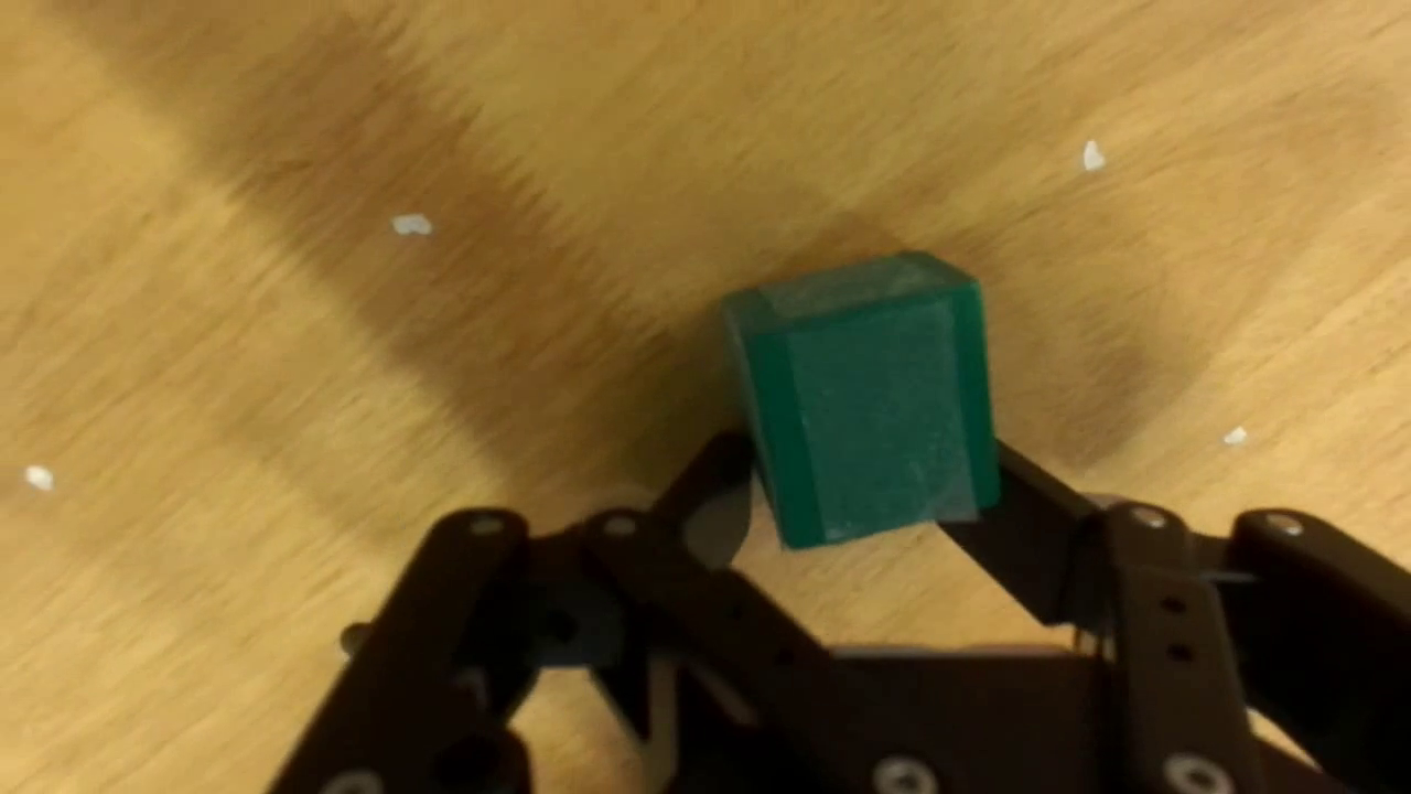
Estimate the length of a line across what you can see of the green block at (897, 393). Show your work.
Actual size ≈ 3.7 cm
Opposite edges: (751, 425), (986, 375)
Size in pixels = √((986 − 751)² + (425 − 375)²) = 240 px
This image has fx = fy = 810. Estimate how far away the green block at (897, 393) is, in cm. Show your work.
Distance = focal length × actual size ÷ size in pixels = 810 × 3.7 ÷ 240 = 12.5 cm
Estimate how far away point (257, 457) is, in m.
0.150
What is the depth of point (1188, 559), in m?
0.110
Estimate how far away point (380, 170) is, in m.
0.134
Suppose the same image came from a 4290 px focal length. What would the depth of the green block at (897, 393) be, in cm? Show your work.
Distance = focal length × actual size ÷ size in pixels = 4290 × 3.7 ÷ 240 = 66.1 cm
